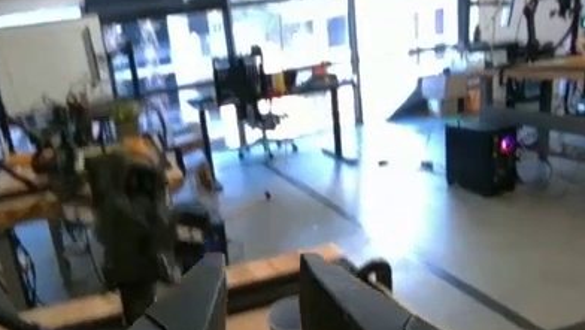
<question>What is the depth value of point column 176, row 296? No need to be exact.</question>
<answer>~8 cm.</answer>
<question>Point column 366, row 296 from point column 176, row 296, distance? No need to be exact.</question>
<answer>~3 cm.</answer>
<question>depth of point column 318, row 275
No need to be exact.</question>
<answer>~9 cm.</answer>
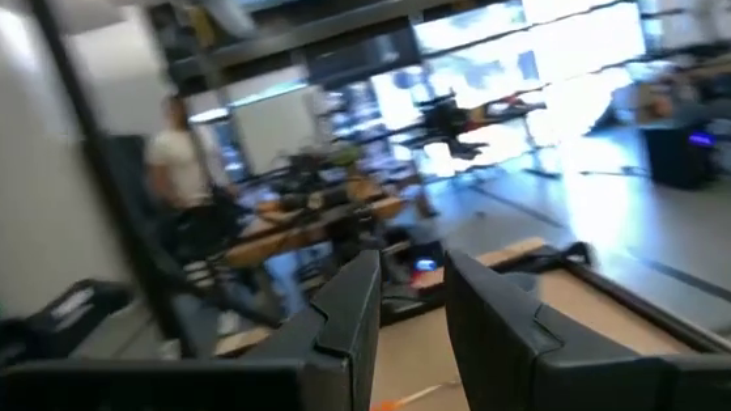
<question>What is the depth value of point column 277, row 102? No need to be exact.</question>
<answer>~348 cm.</answer>
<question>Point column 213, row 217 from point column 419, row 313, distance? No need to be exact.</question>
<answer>~156 cm.</answer>
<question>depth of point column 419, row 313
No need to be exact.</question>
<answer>~78 cm.</answer>
